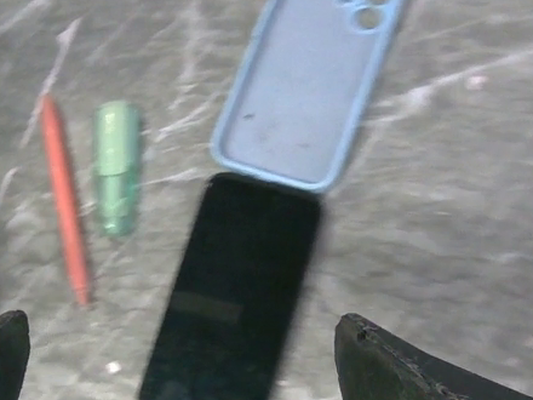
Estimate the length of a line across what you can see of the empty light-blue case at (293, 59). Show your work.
True span ≈ 8.0 cm
Endpoints: (249, 43), (372, 89)
Span in pixels = √((372 - 249)² + (89 - 43)²) = 131 px
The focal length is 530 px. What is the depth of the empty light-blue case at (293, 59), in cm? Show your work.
Distance = focal length × true span / span in pixels = 530 × 8.0 / 131 = 32.4 cm
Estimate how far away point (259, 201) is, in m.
0.30
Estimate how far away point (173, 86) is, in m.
0.34
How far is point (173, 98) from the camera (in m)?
0.34
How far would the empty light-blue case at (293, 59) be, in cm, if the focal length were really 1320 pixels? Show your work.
Distance = focal length × true span / span in pixels = 1320 × 8.0 / 131 = 80.6 cm
